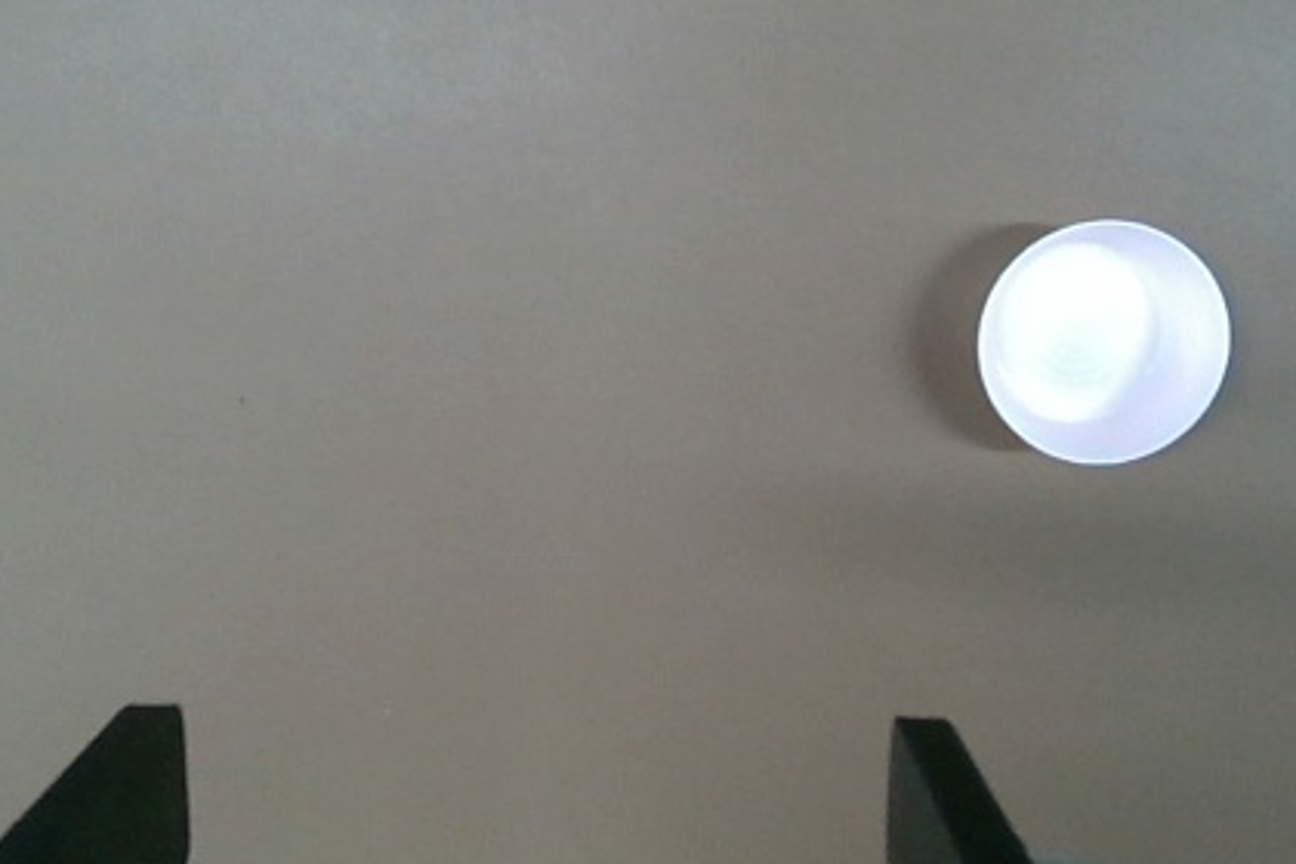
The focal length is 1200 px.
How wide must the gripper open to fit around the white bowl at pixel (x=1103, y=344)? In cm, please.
12.2

